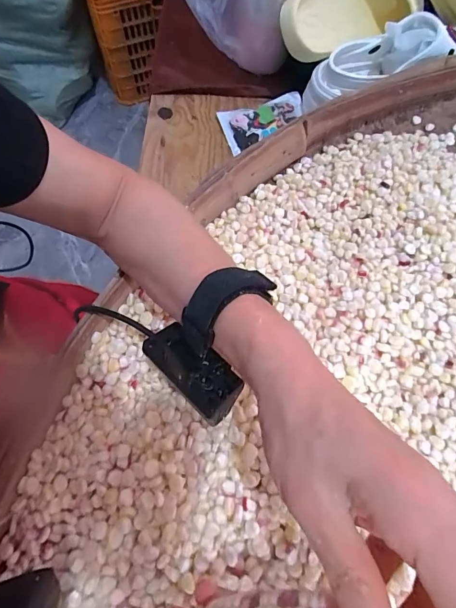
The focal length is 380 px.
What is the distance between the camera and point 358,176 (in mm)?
386

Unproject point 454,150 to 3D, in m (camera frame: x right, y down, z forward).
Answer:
(0.255, -0.181, 0.416)

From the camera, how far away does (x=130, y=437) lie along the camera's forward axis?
310 mm

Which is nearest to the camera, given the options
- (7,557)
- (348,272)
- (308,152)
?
(7,557)

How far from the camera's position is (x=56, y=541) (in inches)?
11.67

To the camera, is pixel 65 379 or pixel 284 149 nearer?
pixel 65 379

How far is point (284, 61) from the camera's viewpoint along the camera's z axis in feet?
1.50

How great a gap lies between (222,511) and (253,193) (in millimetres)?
272

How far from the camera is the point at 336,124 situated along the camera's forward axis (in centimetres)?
38.2

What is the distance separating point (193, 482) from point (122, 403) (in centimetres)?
7.6

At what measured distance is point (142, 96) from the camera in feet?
3.82

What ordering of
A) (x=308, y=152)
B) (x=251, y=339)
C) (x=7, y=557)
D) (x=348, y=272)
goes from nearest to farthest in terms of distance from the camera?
(x=251, y=339) → (x=7, y=557) → (x=348, y=272) → (x=308, y=152)

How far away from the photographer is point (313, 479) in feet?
0.57

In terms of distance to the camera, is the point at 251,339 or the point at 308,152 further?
the point at 308,152

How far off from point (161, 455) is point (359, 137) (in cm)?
37.6

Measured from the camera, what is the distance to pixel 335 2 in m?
0.39

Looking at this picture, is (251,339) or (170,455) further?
(170,455)

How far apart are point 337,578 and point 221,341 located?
0.352 feet

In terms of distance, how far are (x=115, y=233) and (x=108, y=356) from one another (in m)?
0.10

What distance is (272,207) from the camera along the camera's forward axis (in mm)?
375

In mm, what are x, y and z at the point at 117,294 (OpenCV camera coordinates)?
(-97, -14, 320)

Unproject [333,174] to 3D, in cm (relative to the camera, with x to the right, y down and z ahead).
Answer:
(11.1, -14.5, 38.8)

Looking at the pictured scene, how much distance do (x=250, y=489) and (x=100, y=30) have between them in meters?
1.18
